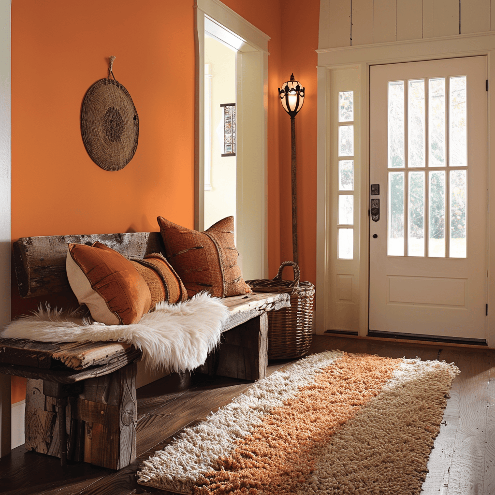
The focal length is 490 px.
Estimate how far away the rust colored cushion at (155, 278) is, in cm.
219.3
